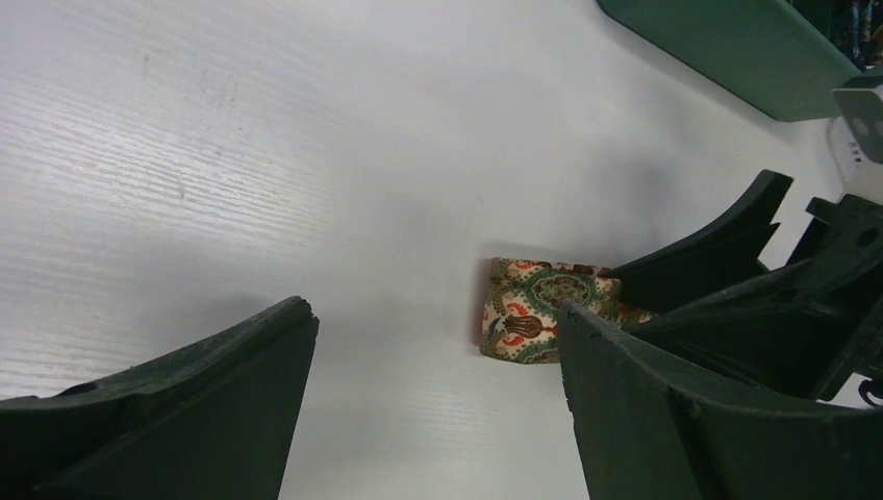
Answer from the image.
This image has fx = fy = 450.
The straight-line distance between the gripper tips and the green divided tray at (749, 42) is 29.2 cm.
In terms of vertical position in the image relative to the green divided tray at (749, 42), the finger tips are further down.
